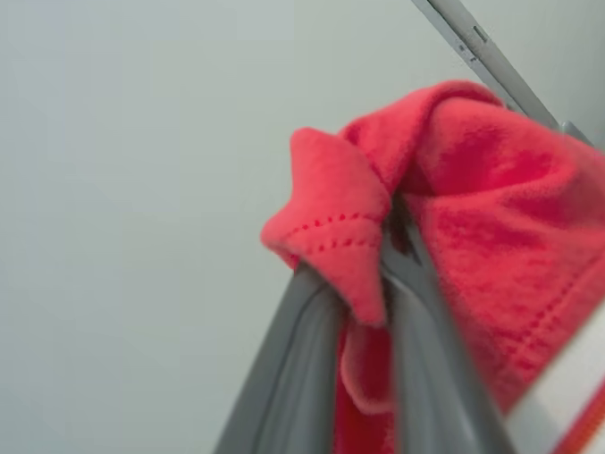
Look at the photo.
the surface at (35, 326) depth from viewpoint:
45.3 cm
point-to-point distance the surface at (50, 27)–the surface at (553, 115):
81.2 cm
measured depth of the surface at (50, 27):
44.9 cm
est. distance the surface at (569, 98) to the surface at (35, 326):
93.1 cm
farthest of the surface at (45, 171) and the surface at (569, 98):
The surface at (569, 98)
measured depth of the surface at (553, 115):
77.2 cm
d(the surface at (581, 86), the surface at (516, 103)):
21.2 cm
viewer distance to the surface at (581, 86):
80.9 cm
